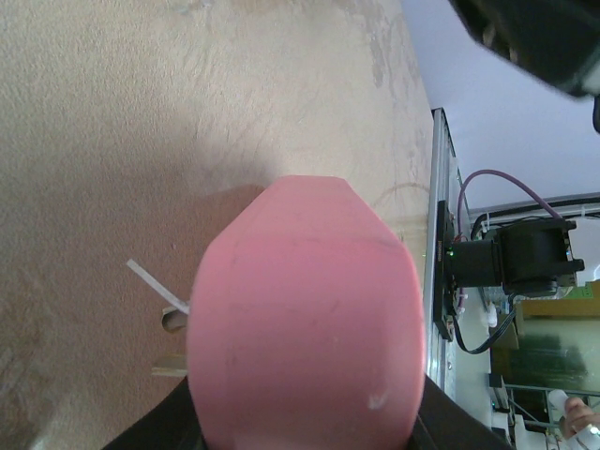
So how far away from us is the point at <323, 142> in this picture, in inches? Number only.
9.1
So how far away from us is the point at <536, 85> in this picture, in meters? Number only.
0.603
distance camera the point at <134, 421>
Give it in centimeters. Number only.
10.2
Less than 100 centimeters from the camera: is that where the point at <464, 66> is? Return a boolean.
true
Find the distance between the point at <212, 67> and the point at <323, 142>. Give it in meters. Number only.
0.097
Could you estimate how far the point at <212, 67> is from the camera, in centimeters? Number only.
14.8
